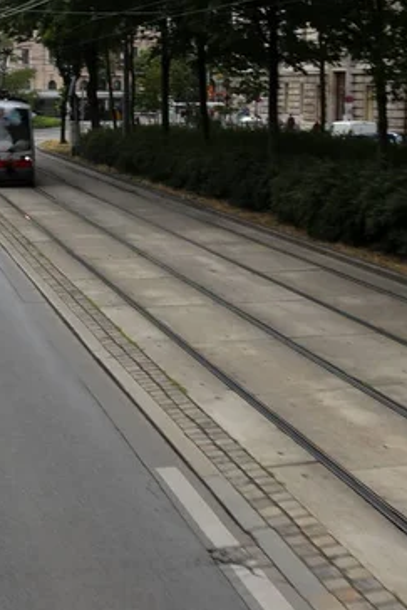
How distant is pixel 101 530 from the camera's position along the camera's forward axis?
23.6 ft

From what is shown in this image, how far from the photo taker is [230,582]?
640cm

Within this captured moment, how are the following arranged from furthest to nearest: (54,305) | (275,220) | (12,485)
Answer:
(275,220)
(54,305)
(12,485)

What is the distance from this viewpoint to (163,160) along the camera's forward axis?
3365 cm

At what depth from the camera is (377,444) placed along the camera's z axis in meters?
9.04

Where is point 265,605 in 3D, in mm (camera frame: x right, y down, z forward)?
(352, 1715, 6096)

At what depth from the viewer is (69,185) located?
1386 inches

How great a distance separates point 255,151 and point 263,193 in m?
2.49

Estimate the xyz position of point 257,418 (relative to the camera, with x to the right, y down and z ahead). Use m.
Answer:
(0.49, 1.04, 9.74)

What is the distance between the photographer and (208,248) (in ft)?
69.4

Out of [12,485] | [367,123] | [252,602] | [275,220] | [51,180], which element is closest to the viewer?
[252,602]

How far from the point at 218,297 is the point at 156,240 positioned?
665 cm

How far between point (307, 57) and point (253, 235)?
24.2ft

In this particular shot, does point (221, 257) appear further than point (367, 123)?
No

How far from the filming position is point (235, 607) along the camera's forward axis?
20.0ft

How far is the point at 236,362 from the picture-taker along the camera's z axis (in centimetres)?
1185

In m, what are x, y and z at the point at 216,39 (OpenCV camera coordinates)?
(0.36, -7.12, 27.93)

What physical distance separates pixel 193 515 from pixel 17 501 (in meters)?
1.31

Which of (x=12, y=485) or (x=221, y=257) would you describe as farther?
(x=221, y=257)

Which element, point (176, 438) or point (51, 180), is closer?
point (176, 438)

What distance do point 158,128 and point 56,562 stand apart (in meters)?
35.8

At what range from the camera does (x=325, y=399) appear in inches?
410

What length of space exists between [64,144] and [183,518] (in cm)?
5240
